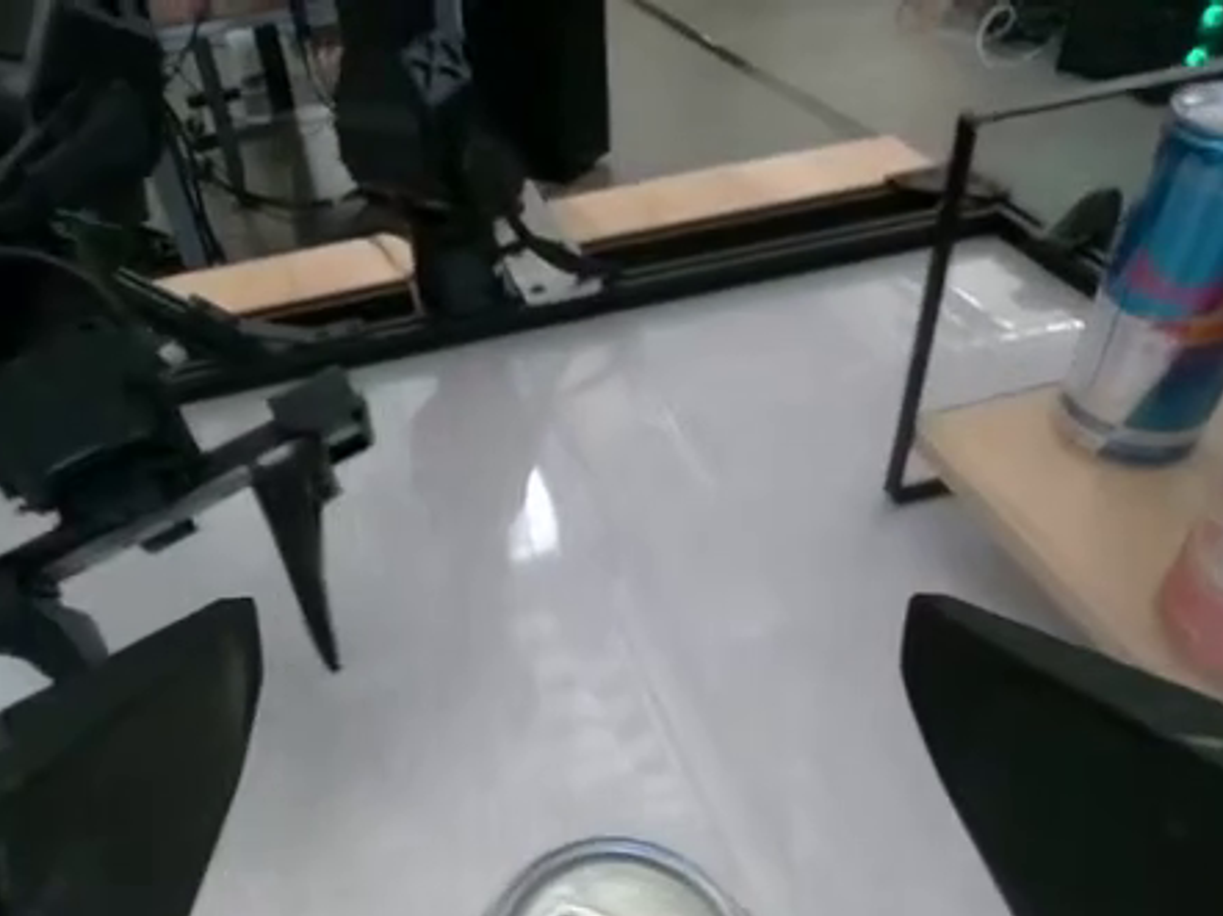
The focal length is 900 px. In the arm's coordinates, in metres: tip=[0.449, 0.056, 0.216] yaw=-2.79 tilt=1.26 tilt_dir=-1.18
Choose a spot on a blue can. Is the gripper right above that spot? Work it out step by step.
Blue can: pixel (1221, 217)
Where the gripper would land: below the picture
Gap right in the picture: about 0.222 m
Gap up in the picture: about 0.215 m
Picture right, in the arm's axes = (cos(yaw), sin(yaw)) = (cos(-2.79), sin(-2.79)) = (-0.939, -0.344)
Picture up, in the arm's axes = (-sin(yaw), cos(yaw)) = (0.344, -0.939)
Move = gap right * picture right + gap up * picture up = 0.222 * (-0.939, -0.344) + 0.215 * (0.344, -0.939) = (-0.134, -0.278) m
Target = tip + move = (0.449, 0.056) + (-0.134, -0.278) = (0.315, -0.222) m
Length of the move = sqrt((-0.134)^2 + (-0.278)^2) = 0.309 m
Lined up (within 0.02 m)? 0.309 >= 0.02, so no
